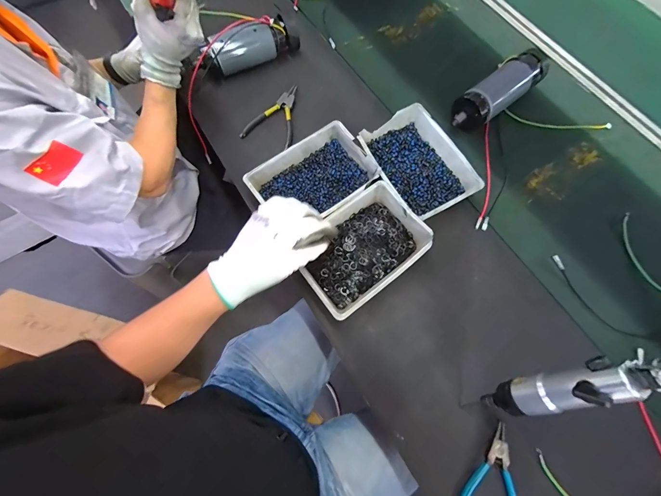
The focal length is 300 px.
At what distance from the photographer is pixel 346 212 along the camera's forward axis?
50.1 cm

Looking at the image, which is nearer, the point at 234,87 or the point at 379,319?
the point at 379,319

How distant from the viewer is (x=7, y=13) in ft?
1.442

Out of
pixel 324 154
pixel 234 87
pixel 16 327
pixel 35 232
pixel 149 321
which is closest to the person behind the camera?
pixel 149 321

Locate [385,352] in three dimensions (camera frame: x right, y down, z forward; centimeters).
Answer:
(8.8, 16.6, 47.0)

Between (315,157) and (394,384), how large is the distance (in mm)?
417

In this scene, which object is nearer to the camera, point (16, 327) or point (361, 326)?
point (361, 326)

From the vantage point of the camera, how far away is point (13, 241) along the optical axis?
1.350m

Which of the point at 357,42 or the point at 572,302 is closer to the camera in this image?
the point at 572,302

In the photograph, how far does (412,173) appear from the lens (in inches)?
21.97

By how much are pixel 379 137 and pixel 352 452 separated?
1.962 feet

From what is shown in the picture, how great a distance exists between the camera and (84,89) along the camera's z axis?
0.538m

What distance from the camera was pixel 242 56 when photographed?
2.045 feet

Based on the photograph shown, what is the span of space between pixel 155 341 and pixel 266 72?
0.585m

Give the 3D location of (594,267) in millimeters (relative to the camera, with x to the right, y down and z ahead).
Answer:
(461, 34, 515)

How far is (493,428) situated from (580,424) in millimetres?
213

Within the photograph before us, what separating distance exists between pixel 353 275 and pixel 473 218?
0.247 meters

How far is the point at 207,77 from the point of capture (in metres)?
0.621

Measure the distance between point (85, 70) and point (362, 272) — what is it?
63.5cm

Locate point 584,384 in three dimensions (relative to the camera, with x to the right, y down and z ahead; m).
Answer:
(0.251, 0.135, 0.292)

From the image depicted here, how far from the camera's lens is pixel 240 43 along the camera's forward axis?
606 mm

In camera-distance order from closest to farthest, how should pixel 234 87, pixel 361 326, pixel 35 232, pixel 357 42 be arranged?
1. pixel 361 326
2. pixel 234 87
3. pixel 357 42
4. pixel 35 232

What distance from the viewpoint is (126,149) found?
18.59 inches
